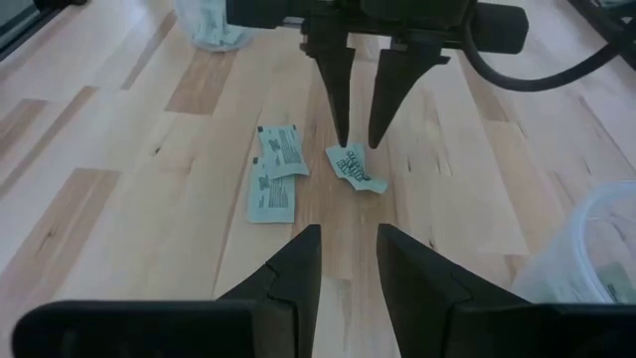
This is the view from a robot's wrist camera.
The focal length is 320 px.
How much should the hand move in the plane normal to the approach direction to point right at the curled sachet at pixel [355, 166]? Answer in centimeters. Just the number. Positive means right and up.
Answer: 1.9, -2.8
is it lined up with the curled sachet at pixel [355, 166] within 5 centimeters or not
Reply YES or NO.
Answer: YES
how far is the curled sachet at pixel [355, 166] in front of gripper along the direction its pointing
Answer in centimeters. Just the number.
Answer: 16.3
